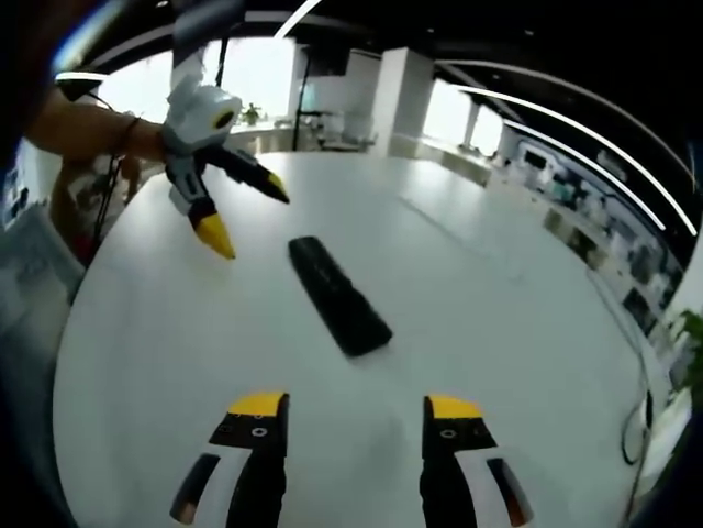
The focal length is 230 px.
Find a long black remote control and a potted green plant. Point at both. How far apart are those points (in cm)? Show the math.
Long black remote control: pixel (357, 329), depth ~ 17.5 cm
Potted green plant: pixel (249, 116), depth ~ 207.8 cm
Offset in the image plane ~ 240.8 cm
Depth offset = 207.8 - 17.5 = 190.3 cm
Distance = sqrt(offset in the image plane**2 + depth offset**2) = sqrt(240.8**2 + 190.3**2) = 306.9 cm
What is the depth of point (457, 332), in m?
0.202
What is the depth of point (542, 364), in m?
0.179
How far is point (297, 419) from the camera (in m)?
0.127
